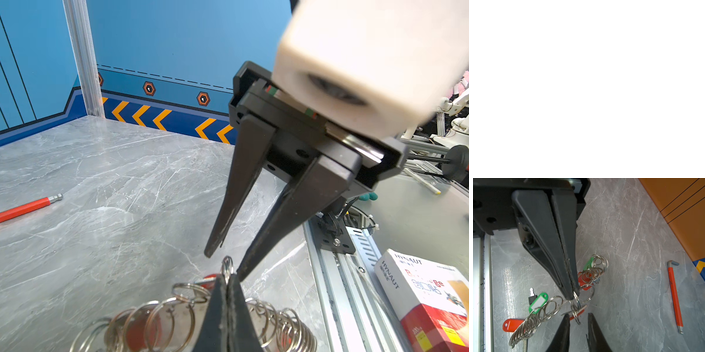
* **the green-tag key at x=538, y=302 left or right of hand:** Left
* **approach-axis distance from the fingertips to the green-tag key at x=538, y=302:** 98 millimetres
